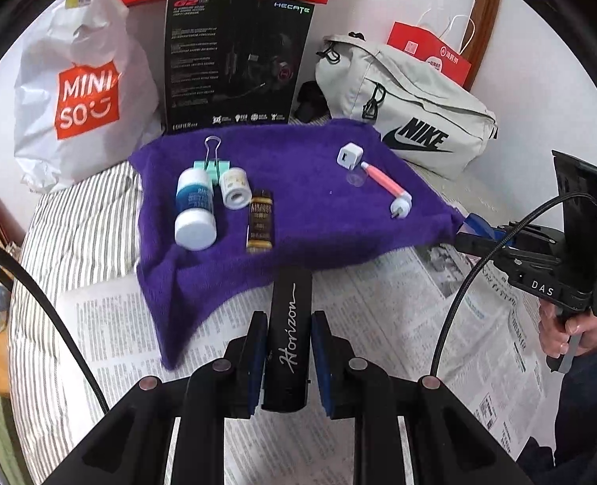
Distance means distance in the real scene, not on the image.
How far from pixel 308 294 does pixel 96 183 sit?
0.31 meters

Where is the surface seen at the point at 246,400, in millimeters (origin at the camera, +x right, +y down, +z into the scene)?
(-16, 49, 62)

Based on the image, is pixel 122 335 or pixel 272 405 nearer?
pixel 272 405

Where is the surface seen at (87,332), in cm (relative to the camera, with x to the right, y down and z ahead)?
(-16.9, 6.9, 12.8)

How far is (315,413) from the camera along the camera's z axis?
13.7 cm

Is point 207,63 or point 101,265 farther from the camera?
point 207,63

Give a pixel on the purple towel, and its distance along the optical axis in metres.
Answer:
[304,203], 0.262 metres

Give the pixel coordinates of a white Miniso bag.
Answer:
(79,97)

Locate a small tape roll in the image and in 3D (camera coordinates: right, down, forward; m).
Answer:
(236, 188), at (-0.058, -0.052, 0.219)

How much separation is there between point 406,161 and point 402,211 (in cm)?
20.6

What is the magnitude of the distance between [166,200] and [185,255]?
71mm

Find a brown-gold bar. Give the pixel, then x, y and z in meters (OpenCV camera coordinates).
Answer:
(260, 221), at (-0.034, -0.019, 0.221)

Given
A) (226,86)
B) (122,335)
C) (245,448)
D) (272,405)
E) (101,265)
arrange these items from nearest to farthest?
(272,405) → (245,448) → (122,335) → (101,265) → (226,86)

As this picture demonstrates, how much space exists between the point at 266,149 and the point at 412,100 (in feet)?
0.87

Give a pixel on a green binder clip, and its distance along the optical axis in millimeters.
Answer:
[212, 162], 249 millimeters

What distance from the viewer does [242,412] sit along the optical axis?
6.1 centimetres

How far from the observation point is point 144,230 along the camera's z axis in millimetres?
163

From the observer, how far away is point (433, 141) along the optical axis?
358mm

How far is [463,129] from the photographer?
34.2 cm

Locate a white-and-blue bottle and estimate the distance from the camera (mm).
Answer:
(195, 211), 181 mm

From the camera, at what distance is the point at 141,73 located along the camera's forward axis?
7.71 inches

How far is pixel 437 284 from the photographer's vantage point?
0.24 meters

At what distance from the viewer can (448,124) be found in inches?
13.34
